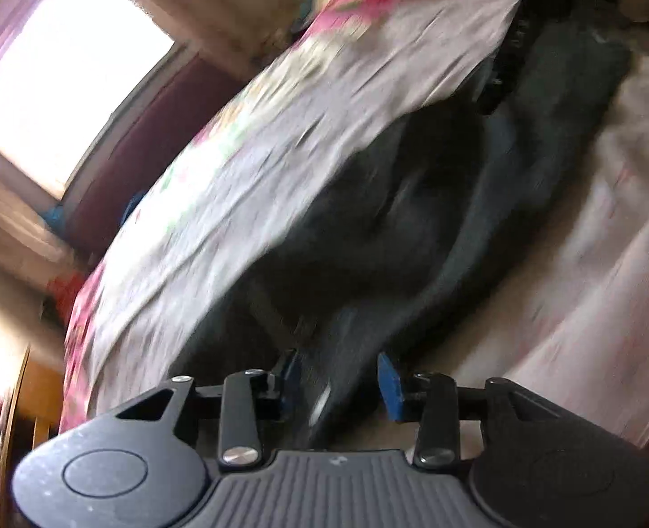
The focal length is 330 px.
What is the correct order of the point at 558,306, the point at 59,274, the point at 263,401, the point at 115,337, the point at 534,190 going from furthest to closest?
the point at 59,274
the point at 115,337
the point at 534,190
the point at 558,306
the point at 263,401

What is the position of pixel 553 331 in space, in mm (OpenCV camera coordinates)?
(118, 34, 141)

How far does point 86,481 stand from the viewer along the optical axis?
0.135ft

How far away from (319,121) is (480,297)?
1.336ft

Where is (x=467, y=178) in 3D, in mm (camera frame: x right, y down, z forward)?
(110, -68, 237)

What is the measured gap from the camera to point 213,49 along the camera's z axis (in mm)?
1706

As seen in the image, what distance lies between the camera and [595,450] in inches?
1.79

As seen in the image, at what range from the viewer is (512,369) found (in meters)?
0.145

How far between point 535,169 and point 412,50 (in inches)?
16.22

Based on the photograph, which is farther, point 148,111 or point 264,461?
point 148,111

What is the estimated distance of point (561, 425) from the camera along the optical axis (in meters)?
0.057

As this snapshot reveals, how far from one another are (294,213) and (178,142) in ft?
6.282

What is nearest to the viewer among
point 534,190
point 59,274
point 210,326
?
point 534,190

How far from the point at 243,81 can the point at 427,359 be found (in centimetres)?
217.8

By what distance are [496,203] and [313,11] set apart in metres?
1.570

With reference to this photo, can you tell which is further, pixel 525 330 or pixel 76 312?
pixel 76 312

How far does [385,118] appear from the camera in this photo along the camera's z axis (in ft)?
1.228

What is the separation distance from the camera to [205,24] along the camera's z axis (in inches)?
63.65

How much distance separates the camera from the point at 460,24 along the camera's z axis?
426 millimetres

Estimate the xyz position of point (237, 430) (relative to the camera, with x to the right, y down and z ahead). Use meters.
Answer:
(-0.020, 0.038, 0.069)

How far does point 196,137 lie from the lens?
3.740 feet

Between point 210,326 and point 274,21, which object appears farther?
point 274,21

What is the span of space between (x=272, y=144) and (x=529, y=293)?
1.638 feet
